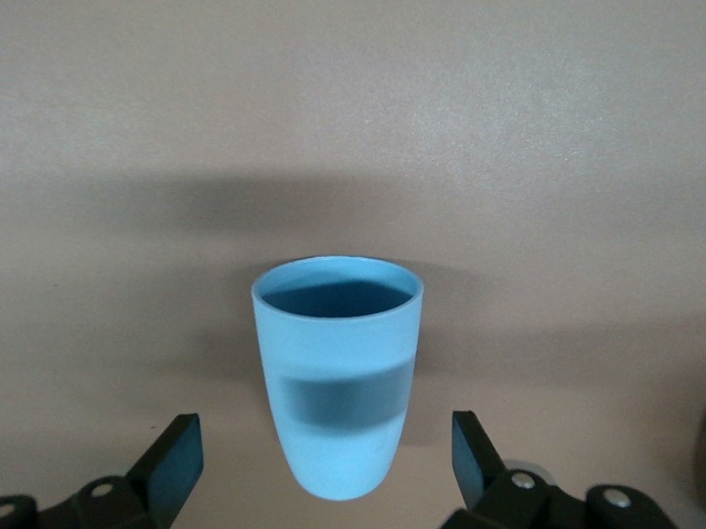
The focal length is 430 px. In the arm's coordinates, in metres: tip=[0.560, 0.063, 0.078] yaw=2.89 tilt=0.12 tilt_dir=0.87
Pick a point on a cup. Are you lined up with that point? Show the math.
Cup: pixel (344, 402)
Spot straight below the gripper: (331, 401)
Gap right in the picture ~ 0.005 m
Gap up in the picture ~ -0.001 m
Picture right, in the arm's axes = (cos(yaw), sin(yaw)) = (cos(2.89), sin(2.89)) = (-0.969, 0.249)
Picture up, in the arm's axes = (-sin(yaw), cos(yaw)) = (-0.249, -0.969)
Move = gap right * picture right + gap up * picture up = 0.005 * (-0.969, 0.249) + (-0.001) * (-0.249, -0.969) = (-0.005, 0.002) m
Target = tip + move = (0.560, 0.063) + (-0.005, 0.002) = (0.555, 0.065) m
Length of the move = sqrt((-0.005)**2 + 0.002**2) = 0.005 m
Lined up (within 0.02 m)? 0.005 < 0.02, so yes
